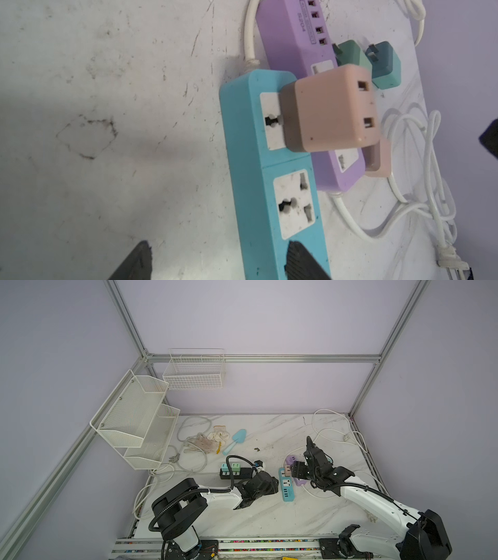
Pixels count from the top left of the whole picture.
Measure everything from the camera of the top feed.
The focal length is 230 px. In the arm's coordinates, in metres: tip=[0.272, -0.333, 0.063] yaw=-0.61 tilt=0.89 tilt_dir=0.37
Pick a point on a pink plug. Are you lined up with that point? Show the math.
Pink plug: pixel (326, 107)
Spot straight below the gripper: (175, 237)
Error right in the picture ≈ 0.053 m
Error up in the picture ≈ 0.064 m
Picture right, in the arm's axes = (cos(yaw), sin(yaw)) = (cos(-0.61), sin(-0.61)) = (0.820, -0.573)
Picture up, in the arm's axes = (-sin(yaw), cos(yaw)) = (0.573, 0.820)
Move = error right × picture right + error up × picture up = 0.053 × (0.820, -0.573) + 0.064 × (0.573, 0.820) = (0.080, 0.022) m
New position = tip + move = (0.272, -0.333) + (0.080, 0.022) = (0.352, -0.311) m
Distance to move = √(0.080² + 0.022²) = 0.083 m
Lined up (within 0.02 m)? 0.083 ≥ 0.02, so no
